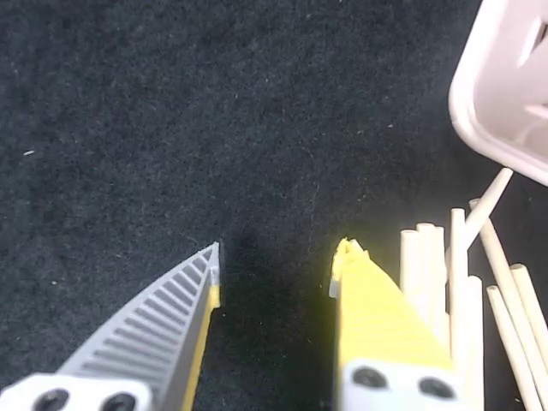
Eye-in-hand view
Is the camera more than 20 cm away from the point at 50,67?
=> no
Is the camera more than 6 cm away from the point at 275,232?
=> yes
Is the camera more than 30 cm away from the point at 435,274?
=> no
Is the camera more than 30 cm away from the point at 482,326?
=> no
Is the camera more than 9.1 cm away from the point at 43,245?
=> yes
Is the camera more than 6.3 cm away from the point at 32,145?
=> yes
